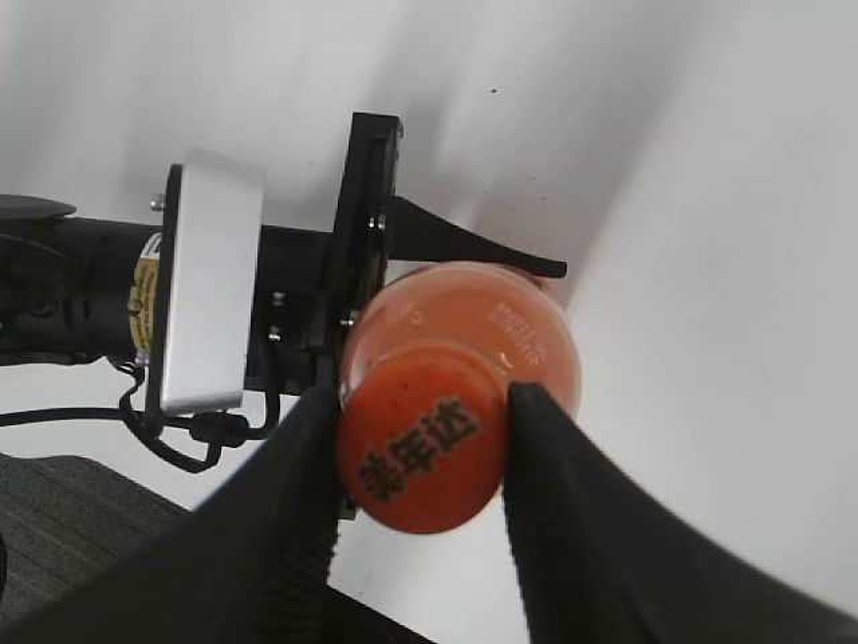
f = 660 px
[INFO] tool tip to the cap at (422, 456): 12 millimeters
